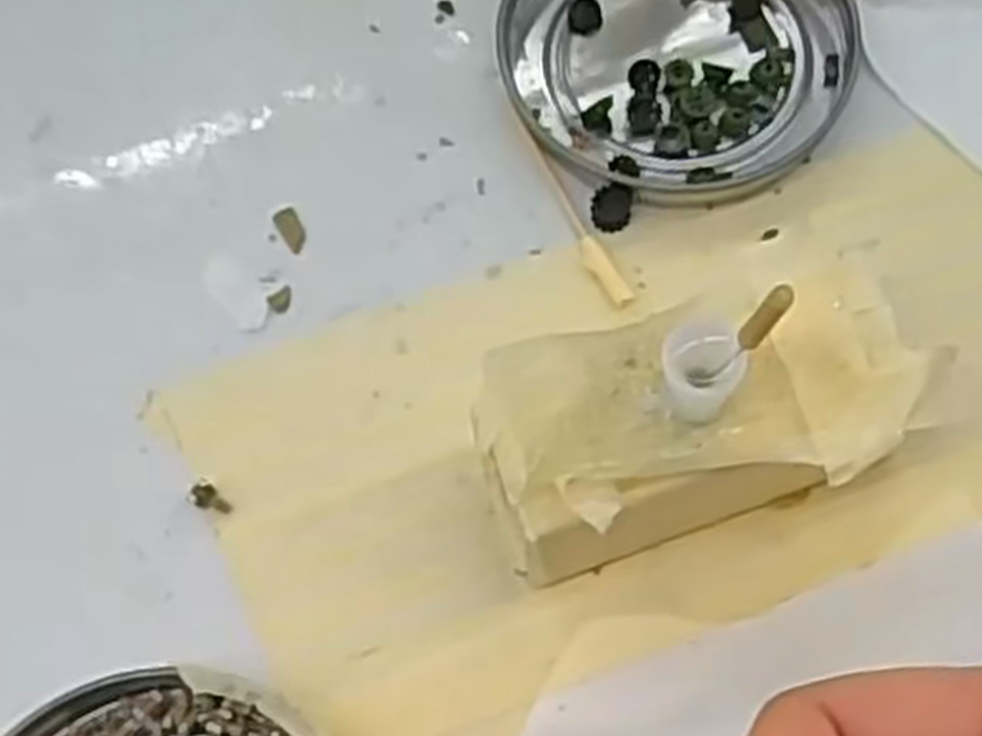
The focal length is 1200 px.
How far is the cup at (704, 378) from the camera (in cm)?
20.9
